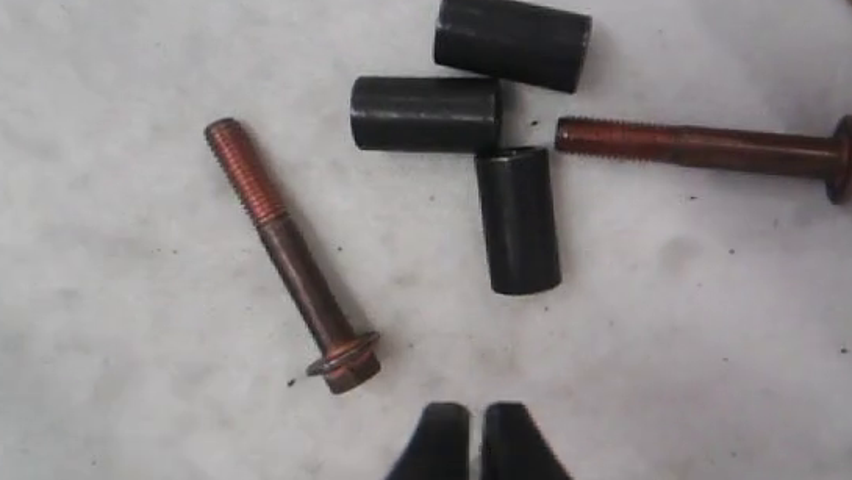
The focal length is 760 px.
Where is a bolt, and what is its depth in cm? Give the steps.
Location: (347, 361)
Opposite edges: (246, 132), (356, 386)
Size in the image = sqrt((356 - 246)**2 + (386 - 132)**2) = 277 px
Actual size ~ 7.2 cm
Distance from the camera = focal length * actual size / size in the image = 760 * 7.2 / 277 = 19.8 cm
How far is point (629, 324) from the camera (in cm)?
20.1
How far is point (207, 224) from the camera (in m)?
0.204
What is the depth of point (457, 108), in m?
0.175
